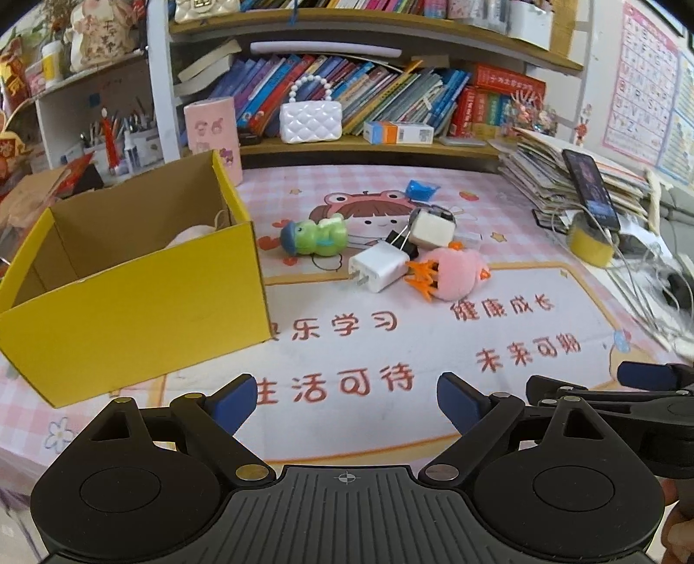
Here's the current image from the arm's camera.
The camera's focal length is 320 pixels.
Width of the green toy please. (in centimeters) 3.9 centimeters
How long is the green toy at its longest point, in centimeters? 7.5 centimeters
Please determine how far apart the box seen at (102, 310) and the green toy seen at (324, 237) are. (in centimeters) 24.0 centimeters
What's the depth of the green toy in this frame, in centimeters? 35.4 centimeters
